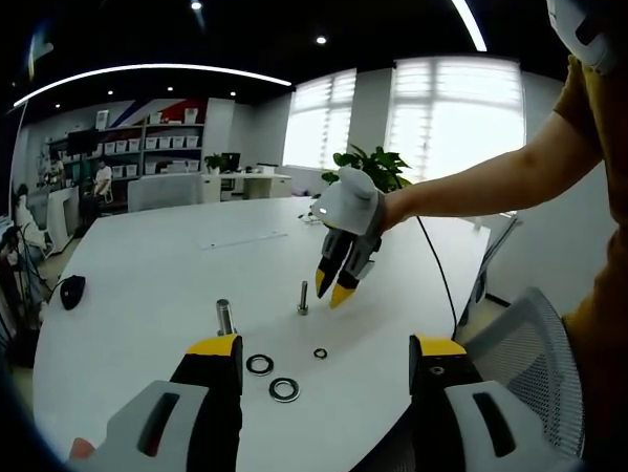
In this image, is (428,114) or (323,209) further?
(428,114)

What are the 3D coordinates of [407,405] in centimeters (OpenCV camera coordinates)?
(11.1, 20.2, 19.1)

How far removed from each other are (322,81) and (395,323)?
4365 millimetres

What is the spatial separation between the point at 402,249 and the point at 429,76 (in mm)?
2644

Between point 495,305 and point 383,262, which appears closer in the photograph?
point 383,262

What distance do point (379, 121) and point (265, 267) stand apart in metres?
2.829

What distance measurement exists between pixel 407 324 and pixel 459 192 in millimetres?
239

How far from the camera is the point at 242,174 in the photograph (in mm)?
3120

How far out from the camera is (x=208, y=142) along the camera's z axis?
463.9 centimetres

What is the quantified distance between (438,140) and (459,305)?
2360 mm

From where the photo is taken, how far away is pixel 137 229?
0.620m

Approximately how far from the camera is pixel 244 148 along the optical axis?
214.63 inches

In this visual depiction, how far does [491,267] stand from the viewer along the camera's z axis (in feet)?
5.717

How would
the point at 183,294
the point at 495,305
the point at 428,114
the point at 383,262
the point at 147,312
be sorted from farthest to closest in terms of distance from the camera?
the point at 428,114
the point at 495,305
the point at 383,262
the point at 183,294
the point at 147,312

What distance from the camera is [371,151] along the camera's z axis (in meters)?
2.767

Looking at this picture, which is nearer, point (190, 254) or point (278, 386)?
point (278, 386)

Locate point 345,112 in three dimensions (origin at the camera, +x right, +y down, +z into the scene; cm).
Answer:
(49.2, -197.3, 314.3)

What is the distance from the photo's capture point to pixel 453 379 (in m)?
0.060

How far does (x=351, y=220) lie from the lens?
0.252 m

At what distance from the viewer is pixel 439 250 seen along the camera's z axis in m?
0.776

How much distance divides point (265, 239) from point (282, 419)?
1.776 feet

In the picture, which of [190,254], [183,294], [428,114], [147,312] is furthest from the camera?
[428,114]

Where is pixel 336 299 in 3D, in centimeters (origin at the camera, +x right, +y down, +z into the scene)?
(3.2, 9.3, 31.6)
